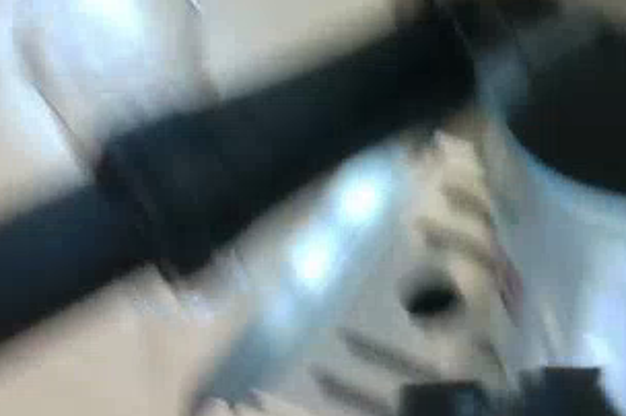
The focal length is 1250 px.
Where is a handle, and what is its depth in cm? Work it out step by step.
Pixel: (182, 184)
Edge pixels: (137, 130), (197, 266)
Apparent span = √((197 − 137)² + (266 − 130)²) = 149 px
Real span ≈ 2.6 cm
Depth = focal length × real span ÷ apparent span = 1250 × 2.6 ÷ 149 = 21.8 cm
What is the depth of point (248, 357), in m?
0.368
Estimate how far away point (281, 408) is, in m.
0.353
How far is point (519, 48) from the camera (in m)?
0.246
